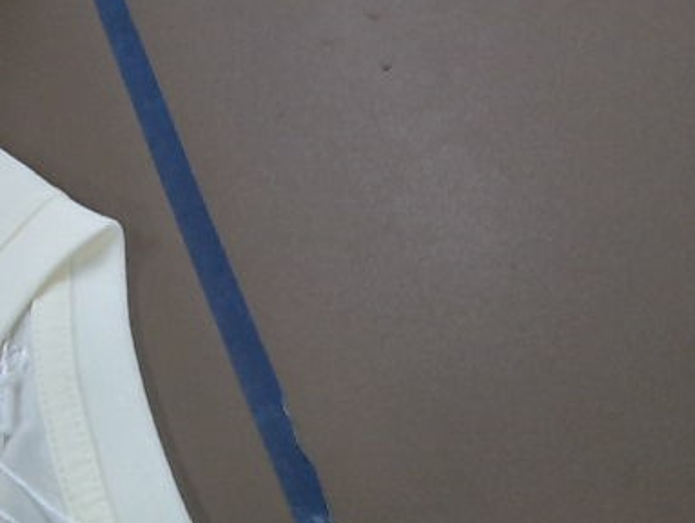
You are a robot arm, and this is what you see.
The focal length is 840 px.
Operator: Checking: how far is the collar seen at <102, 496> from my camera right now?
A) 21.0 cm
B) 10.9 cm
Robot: A
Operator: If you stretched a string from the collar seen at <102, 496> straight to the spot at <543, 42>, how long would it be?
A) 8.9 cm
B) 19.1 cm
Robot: B
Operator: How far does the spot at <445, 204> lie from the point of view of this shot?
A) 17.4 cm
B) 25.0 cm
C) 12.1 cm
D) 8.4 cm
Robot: B
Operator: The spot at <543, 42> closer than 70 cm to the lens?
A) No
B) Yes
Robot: B
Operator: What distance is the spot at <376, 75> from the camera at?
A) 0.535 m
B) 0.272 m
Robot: B
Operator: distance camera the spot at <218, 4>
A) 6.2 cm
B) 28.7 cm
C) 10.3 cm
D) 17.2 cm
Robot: B
